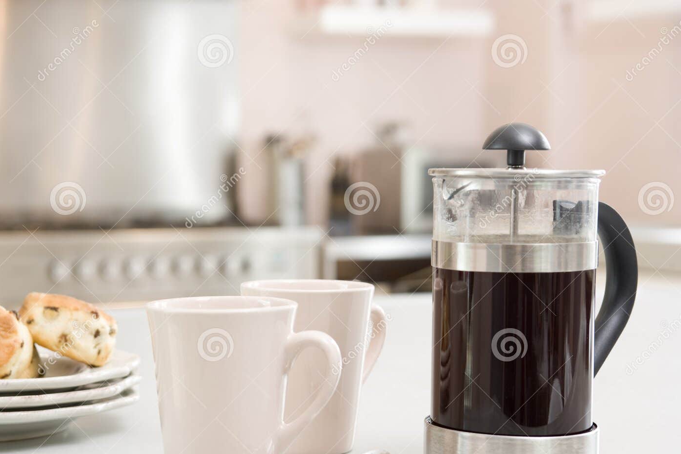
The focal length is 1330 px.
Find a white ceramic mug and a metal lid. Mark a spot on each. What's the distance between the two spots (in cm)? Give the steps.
White ceramic mug: pixel (230, 390), depth ~ 78.4 cm
Metal lid: pixel (517, 156), depth ~ 79.8 cm
Difference across the image ~ 22.0 cm
Depth difference = 79.8 - 78.4 = 1.4 cm
Total distance = sqrt(difference across the image**2 + depth difference**2) = sqrt(22.0**2 + 1.4**2) = 22.0 cm
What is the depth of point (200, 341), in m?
0.778
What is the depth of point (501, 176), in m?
0.789
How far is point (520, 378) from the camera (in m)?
0.792
